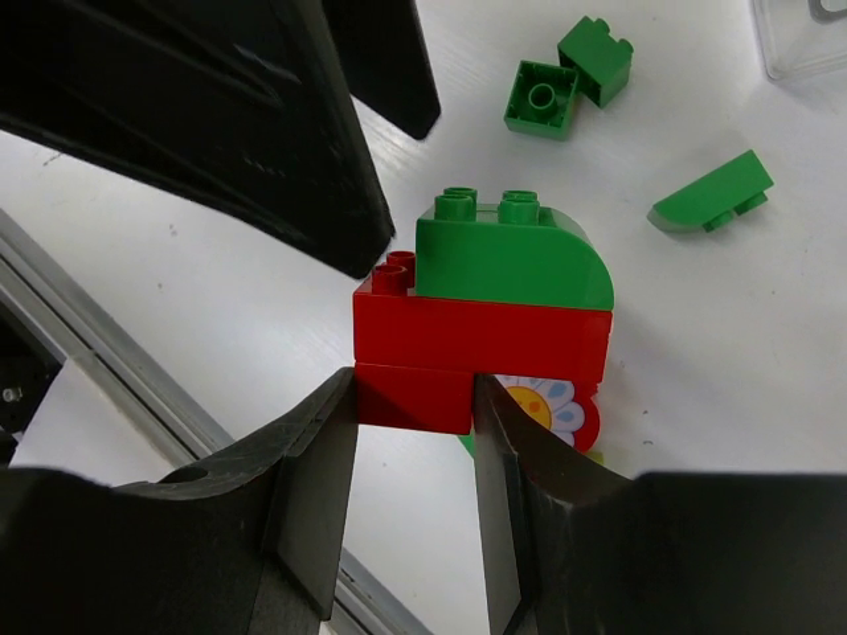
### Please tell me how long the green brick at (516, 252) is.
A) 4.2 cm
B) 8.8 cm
A

